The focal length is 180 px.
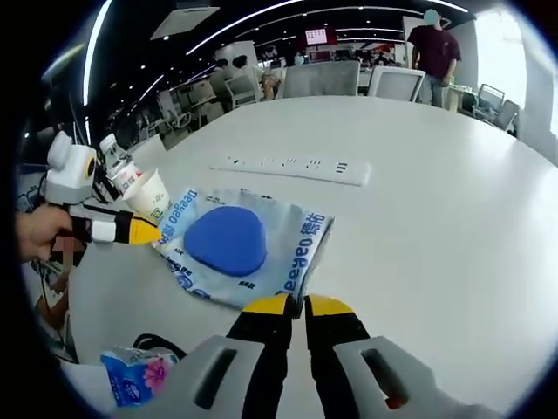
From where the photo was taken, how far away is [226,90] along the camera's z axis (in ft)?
8.162

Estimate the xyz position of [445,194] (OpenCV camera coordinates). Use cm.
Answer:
(20.1, -2.5, 18.8)

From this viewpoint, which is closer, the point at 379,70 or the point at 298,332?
the point at 298,332

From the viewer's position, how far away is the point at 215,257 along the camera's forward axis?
0.172 m

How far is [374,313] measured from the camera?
12.1cm

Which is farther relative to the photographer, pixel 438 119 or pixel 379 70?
pixel 379 70

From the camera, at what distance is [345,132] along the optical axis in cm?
35.6

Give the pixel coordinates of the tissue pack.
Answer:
(134, 375)

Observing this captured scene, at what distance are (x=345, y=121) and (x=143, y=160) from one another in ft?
6.775

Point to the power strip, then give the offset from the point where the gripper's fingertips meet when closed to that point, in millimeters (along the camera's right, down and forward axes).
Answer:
(292, 168), offset (-16, -126, 158)

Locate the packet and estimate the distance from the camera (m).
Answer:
[296, 235], 0.183 m

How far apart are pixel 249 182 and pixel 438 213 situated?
0.269m

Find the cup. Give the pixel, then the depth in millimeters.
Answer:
[148, 196], 193 millimeters

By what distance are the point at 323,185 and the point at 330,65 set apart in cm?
85.3

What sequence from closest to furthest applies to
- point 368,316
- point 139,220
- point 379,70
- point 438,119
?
1. point 368,316
2. point 139,220
3. point 438,119
4. point 379,70

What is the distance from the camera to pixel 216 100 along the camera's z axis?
2892 millimetres

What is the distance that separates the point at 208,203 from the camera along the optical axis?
0.801 ft

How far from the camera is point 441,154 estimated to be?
25.1 cm

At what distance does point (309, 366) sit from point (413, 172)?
0.887 ft

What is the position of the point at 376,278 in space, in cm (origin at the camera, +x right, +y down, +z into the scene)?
(6.9, 5.6, 14.1)

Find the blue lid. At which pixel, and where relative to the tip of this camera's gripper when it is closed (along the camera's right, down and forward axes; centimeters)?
(227, 241), offset (-8.2, -2.6, 5.5)

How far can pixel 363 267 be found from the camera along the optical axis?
0.498 feet
